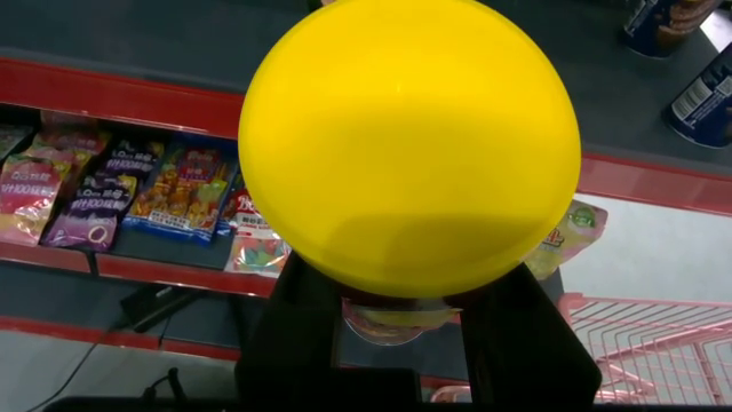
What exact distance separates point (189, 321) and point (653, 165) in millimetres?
1035

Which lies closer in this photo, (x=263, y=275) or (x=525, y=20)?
(x=525, y=20)

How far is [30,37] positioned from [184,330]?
814mm

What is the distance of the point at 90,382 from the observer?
3.252 ft

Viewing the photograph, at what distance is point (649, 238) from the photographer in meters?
1.597

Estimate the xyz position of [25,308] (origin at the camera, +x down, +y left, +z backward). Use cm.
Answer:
(25.3, 87.7, -97.8)

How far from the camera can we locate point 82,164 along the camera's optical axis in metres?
0.736

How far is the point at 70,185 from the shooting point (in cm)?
71.6

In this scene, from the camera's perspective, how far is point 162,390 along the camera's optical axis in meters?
1.001

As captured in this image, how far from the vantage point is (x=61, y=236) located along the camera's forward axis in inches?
26.25

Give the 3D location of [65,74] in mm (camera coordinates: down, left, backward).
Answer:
(-119, 264, -332)

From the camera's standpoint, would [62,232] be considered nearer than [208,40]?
No

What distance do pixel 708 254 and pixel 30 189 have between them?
7.391ft

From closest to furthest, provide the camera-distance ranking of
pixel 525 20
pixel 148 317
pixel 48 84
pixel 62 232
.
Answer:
pixel 48 84, pixel 525 20, pixel 62 232, pixel 148 317

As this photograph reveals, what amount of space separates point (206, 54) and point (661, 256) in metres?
1.855

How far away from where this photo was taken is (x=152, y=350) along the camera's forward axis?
101.6 centimetres

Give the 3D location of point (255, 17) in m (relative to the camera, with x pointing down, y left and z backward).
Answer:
(-0.209, 0.119, -0.409)

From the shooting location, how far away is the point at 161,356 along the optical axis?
1.025 metres

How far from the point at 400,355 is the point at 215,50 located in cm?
84.5

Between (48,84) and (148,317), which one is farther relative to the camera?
(148,317)

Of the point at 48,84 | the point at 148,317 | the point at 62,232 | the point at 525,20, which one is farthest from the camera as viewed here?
the point at 148,317

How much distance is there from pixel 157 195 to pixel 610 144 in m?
0.711

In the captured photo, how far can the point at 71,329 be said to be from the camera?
0.976 m
